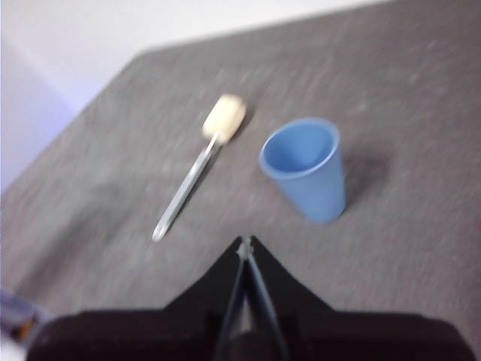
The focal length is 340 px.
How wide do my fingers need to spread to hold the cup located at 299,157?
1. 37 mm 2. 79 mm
2. 79 mm

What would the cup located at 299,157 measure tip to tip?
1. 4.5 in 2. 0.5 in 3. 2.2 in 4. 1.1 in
1. 4.5 in

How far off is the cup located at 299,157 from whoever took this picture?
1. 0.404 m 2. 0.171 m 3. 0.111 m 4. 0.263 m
1. 0.404 m

